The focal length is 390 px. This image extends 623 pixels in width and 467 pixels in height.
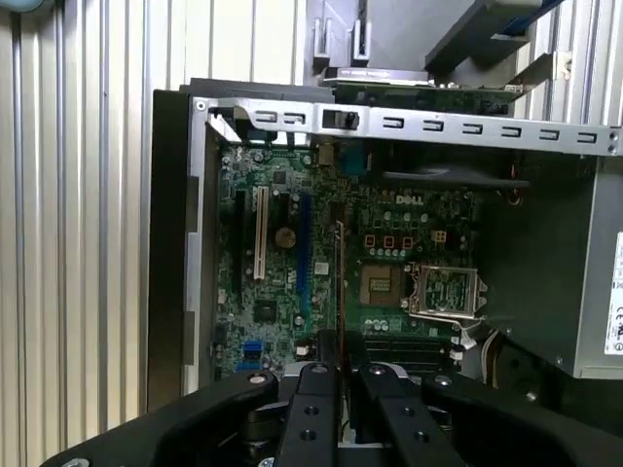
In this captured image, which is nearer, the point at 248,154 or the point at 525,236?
the point at 525,236

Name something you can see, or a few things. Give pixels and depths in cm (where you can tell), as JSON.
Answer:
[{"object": "green motherboard", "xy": [282, 282], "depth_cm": 37.1}, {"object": "ram", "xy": [340, 272]}]

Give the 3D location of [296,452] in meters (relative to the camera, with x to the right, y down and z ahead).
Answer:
(-0.003, 0.041, 0.072)

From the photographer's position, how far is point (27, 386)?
389mm

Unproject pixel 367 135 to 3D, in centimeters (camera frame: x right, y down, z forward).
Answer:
(3.0, -5.6, 20.9)

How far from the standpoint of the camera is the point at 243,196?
1.162 feet

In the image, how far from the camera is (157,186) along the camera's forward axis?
8.15 inches

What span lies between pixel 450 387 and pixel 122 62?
399mm

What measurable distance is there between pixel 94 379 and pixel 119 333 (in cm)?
5.6

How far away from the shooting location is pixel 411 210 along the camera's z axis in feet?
1.22

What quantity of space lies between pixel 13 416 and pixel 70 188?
0.24 meters

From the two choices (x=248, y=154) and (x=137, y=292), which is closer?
(x=248, y=154)

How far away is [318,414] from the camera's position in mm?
86

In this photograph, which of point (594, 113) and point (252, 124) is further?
point (594, 113)

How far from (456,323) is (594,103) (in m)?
0.26

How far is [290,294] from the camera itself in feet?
1.23

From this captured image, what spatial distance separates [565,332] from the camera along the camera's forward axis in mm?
249

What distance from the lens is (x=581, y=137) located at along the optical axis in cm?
21.2
